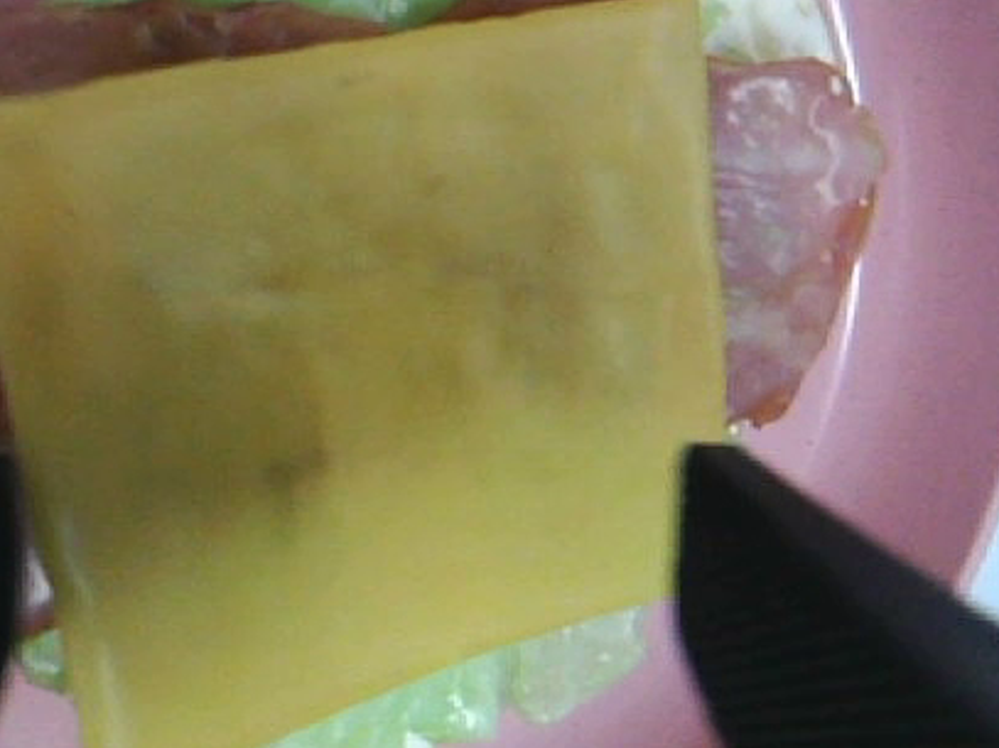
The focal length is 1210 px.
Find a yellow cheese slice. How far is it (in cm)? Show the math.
Location: (349, 396)
Edge pixels: (321, 48), (425, 680)
Size in pixels = √((425 − 321)² + (680 − 48)²) = 640 px
Physical size ≈ 7.3 cm
Distance from the camera = focal length × physical size / size in pixels = 1210 × 7.3 / 640 = 13.8 cm
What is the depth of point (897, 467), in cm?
19.0
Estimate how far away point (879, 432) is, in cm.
19.2
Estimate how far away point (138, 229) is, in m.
0.117
